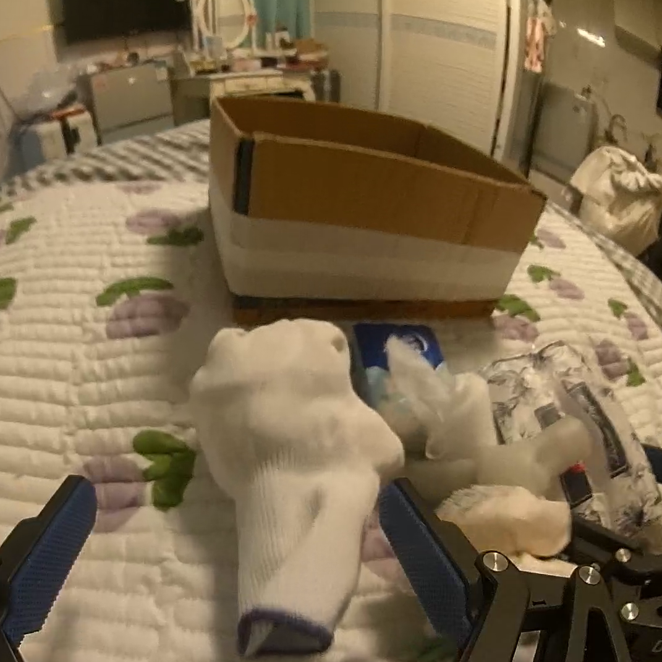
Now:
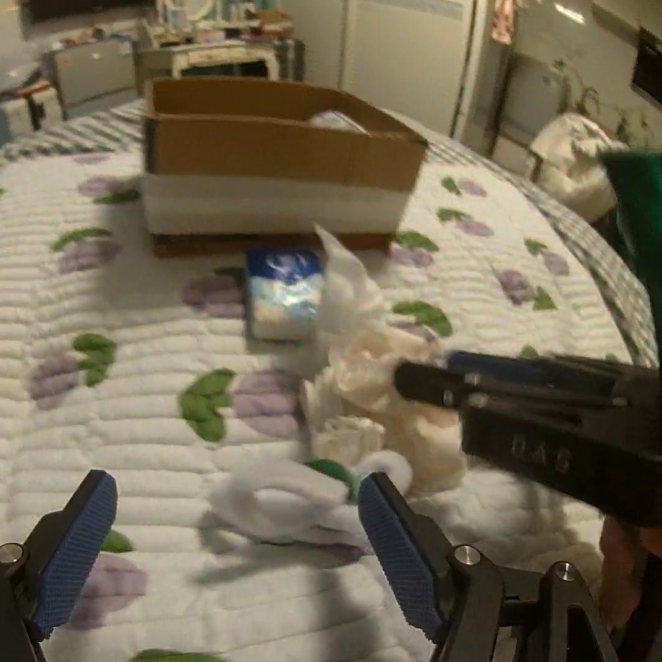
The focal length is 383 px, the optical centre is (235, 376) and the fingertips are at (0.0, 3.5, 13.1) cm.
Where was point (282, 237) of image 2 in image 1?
[387, 304]
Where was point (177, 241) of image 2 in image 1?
[266, 306]
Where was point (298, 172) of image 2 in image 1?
[414, 225]
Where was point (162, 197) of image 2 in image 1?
[251, 247]
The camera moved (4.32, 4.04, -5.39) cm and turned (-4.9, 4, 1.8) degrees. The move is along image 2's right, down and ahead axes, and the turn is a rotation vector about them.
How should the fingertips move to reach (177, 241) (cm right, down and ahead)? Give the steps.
In image 1: (266, 306)
Lens distortion: small
Without the rotation = (266, 306) rotated by (4.9, -4, -1.8) degrees = (237, 271)
Disparity in x = 237 − 177 = 60 px
Pixels from centre = 237 − 235 = 2 px
Depth = (focal length × move right − pixels from centre × move ahead) / disparity = (383 × 4.32 − 2 × (-5.39)) / 60 = (1654.56 − (-10.78)) / 60 = 1665.34 / 60 = 27.8 cm
Right of the camera ≈ -4.4 cm
Down from the camera ≈ -10.3 cm
From the fingertips = (right, down, depth) − fingertips = (-4.4, -10.3, 27.8) − (0.0, 3.5, 13.1) = (-4.4, -13.8, 14.7) cm
Between the fingers? no
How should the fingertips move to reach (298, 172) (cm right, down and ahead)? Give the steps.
In image 1: (414, 225)
Lens distortion: too large to triangulate
Depth by eye ≈ 23.4 cm
Right of the camera ≈ 4.4 cm
Down from the camera ≈ -14.1 cm
From the fingertips = (right, down, depth) − fingertips = (4.4, -14.1, 23.4) − (0.0, 3.5, 13.1) = (4.4, -17.6, 10.3) cm
Between the fingers? no
